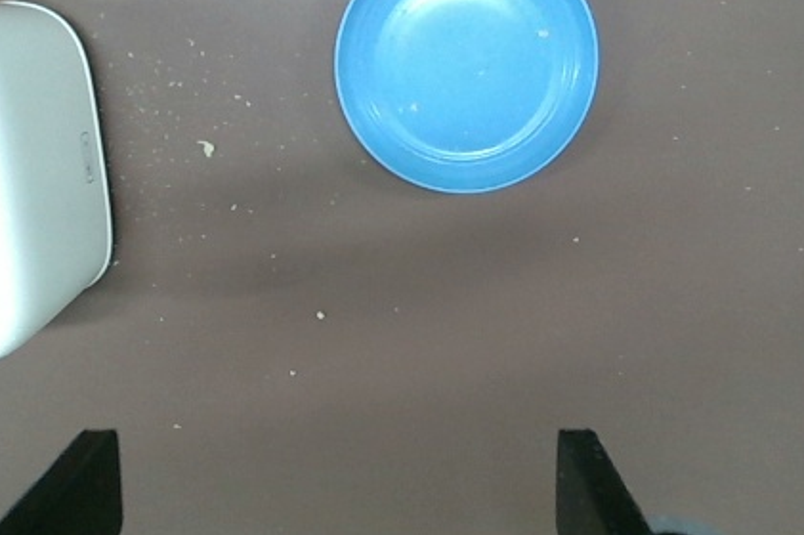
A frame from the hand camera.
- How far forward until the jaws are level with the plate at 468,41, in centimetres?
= 41.7
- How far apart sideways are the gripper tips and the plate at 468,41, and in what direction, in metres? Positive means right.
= 0.071
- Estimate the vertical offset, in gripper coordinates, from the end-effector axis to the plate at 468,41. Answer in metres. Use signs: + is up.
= 0.121
